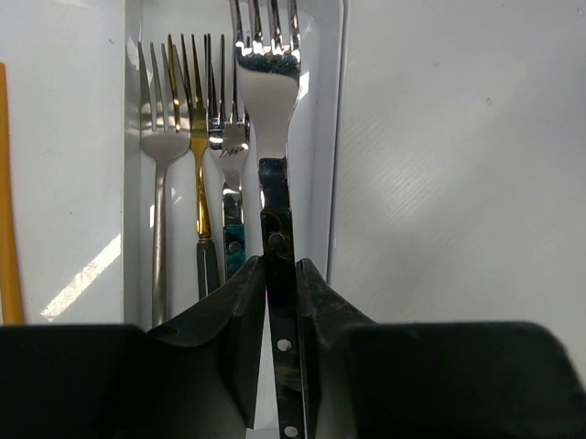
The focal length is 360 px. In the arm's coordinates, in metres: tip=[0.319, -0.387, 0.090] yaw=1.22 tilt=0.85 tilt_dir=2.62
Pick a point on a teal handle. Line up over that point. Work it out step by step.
Teal handle: at (234, 240)
Spot straight below the gripper: (281, 263)
Gap right in the image ≈ -0.018 m
Gap up in the image ≈ 0.004 m
Image right, in the arm's axes = (cos(yaw), sin(yaw)) = (cos(1.22), sin(1.22)) = (0.344, 0.939)
Image up, in the arm's axes = (-sin(yaw), cos(yaw)) = (-0.939, 0.344)
Move = gap right × image right + gap up × image up = -0.018 × (0.344, 0.939) + 0.004 × (-0.939, 0.344) = (-0.010, -0.016) m
New position = tip + move = (0.319, -0.387) + (-0.010, -0.016) = (0.309, -0.403) m
Distance to move = √((-0.010)² + (-0.016)²) = 0.019 m
Lined up before the move (within 0.02 m)? 0.019 < 0.02, so yes
